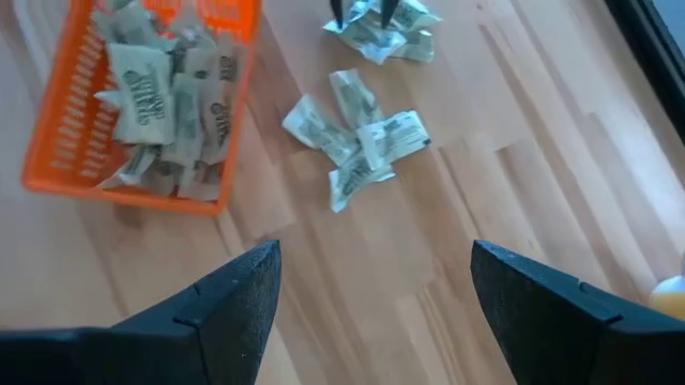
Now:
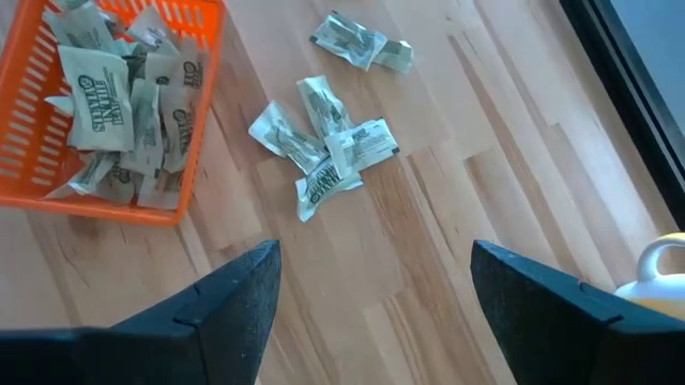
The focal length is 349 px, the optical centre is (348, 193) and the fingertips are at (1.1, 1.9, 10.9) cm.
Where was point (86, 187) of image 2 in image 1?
[131, 178]
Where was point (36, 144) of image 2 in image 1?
[86, 138]
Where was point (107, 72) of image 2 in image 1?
[151, 67]
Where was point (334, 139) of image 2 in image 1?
[366, 131]
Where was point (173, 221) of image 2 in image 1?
[212, 212]
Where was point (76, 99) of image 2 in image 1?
[123, 94]
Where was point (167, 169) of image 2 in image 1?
[206, 161]
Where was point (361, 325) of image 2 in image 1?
[393, 314]
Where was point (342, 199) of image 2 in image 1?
[374, 190]
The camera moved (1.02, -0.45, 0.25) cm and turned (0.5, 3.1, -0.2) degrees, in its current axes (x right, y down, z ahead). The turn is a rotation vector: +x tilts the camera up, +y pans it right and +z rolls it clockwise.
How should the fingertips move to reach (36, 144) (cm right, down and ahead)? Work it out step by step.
In image 1: (86, 138)
Lens distortion: small
Corrected for the turn = (86, 138) rotated by (-0.5, -3.1, 0.2) degrees = (56, 138)
Disparity in x = 56 − 36 = 20 px
Pixels from centre = 56 − 348 = -292 px
Depth = (focal length × move right − pixels from centre × move ahead) ÷ disparity = (349 × 1.02 − (-292) × 0.25) ÷ 20 = (355.98 − (-73)) ÷ 20 = 428.98 ÷ 20 = 21.4 cm
Right of the camera ≈ -19.4 cm
Down from the camera ≈ -3.1 cm
From the fingertips = (right, down, depth) − fingertips = (-19.4, -3.1, 21.4) − (1.1, 1.9, 10.9) = (-20.5, -5.0, 10.5) cm
Between the fingers? no
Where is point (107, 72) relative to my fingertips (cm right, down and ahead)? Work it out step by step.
In image 1: (151, 67)
Lens distortion: small, but the shift is too small to rely on once the turn is undone
Estimated depth ≈ 21.0 cm
Right of the camera ≈ -14.7 cm
Down from the camera ≈ -7.4 cm
From the fingertips = (right, down, depth) − fingertips = (-14.7, -7.4, 21.0) − (1.1, 1.9, 10.9) = (-15.8, -9.3, 10.1) cm
Between the fingers? no
